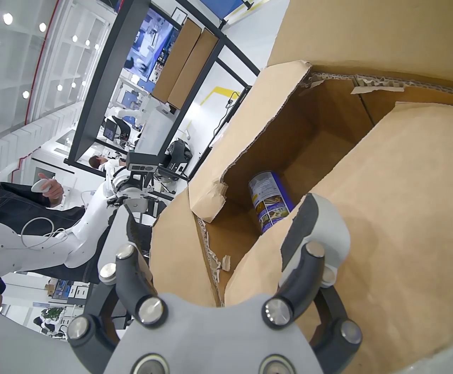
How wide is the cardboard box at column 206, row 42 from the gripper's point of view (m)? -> 0.062 metres
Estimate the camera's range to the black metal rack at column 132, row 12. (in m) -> 0.522 metres
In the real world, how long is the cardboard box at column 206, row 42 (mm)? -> 299 millimetres
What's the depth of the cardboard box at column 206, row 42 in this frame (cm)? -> 61.1 centimetres
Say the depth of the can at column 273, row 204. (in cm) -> 27.5 centimetres
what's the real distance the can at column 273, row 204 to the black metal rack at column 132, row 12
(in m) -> 0.763 metres
